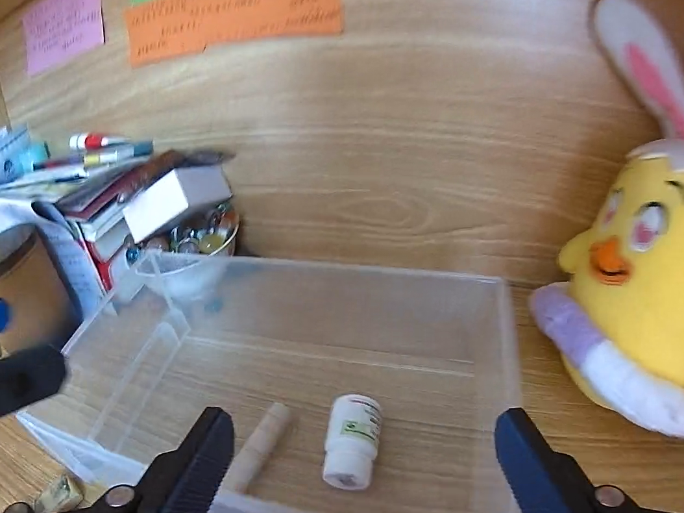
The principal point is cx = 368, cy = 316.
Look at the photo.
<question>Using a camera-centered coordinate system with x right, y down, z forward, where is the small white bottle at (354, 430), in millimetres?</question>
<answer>(-4, 63, 207)</answer>
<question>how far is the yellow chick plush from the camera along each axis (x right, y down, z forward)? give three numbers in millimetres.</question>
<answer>(151, 5, 166)</answer>
